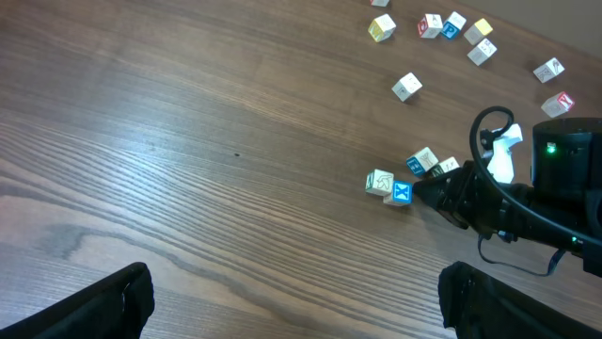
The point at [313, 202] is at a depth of 44.5 centimeters.
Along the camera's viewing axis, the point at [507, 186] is 33.1 centimeters out.
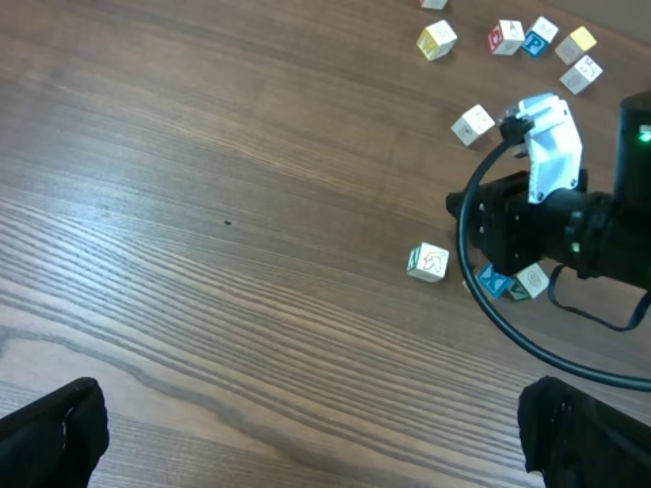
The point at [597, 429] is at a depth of 7.4 centimeters.
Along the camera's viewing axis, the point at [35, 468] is 7.3 centimeters out.
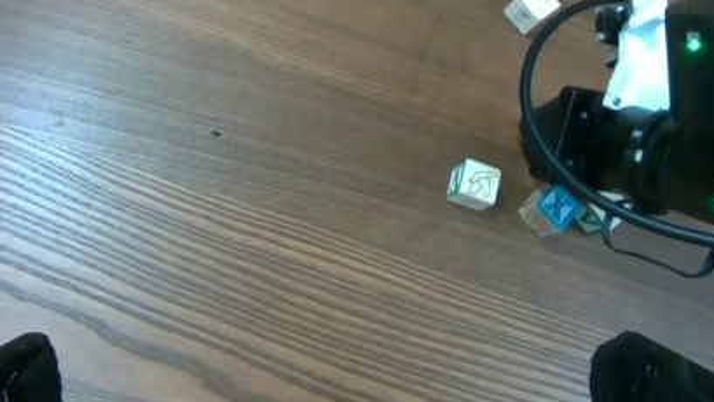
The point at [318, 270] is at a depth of 43.3 centimeters.
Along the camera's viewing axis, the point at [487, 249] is 46.6 centimeters out.
